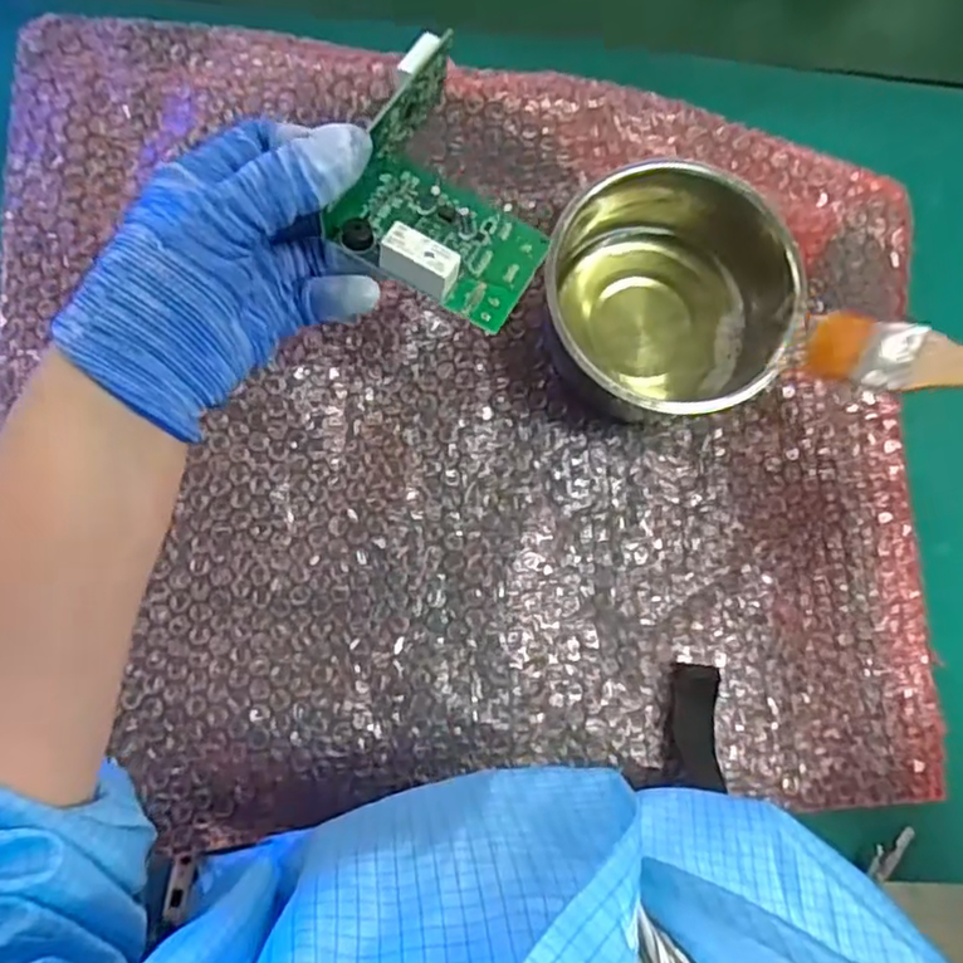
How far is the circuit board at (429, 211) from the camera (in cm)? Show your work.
Edges: (450, 30), (332, 242)
True size ≈ 9.9 cm
Size in the image = sqrt((450 - 332)^2 + (242 - 30)^2) = 243 px
Focal length ≈ 780 px
Distance = focal length * true size / size in the image = 780 * 9.9 / 243 = 31.8 cm
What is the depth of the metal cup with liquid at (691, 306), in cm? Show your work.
Edges: (544, 290), (806, 290)
True size ≈ 13.5 cm
Size in the image = 806 - 544 = 262 px
Distance = focal length * true size / size in the image = 780 * 13.5 / 262 = 40.2 cm
